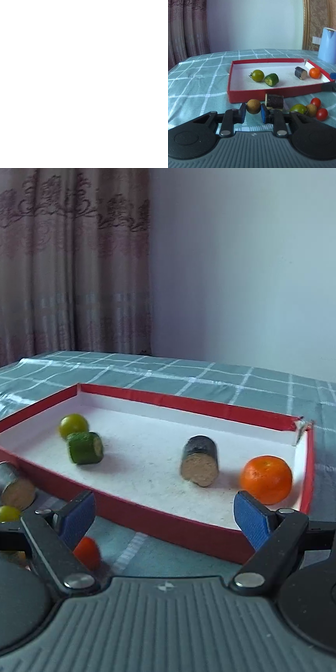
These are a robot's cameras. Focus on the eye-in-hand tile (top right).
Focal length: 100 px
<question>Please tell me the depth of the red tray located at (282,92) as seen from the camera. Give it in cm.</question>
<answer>About 20.1 cm.</answer>
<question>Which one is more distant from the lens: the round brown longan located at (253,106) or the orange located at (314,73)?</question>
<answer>The orange.</answer>
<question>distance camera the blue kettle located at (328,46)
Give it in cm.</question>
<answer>About 43.4 cm.</answer>
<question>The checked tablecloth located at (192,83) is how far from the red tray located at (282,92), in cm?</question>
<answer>About 28.2 cm.</answer>
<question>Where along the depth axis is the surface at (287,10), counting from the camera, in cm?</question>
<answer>About 85.0 cm.</answer>
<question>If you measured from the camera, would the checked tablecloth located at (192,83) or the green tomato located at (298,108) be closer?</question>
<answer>The green tomato.</answer>
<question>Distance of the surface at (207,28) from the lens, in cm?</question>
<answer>About 106.1 cm.</answer>
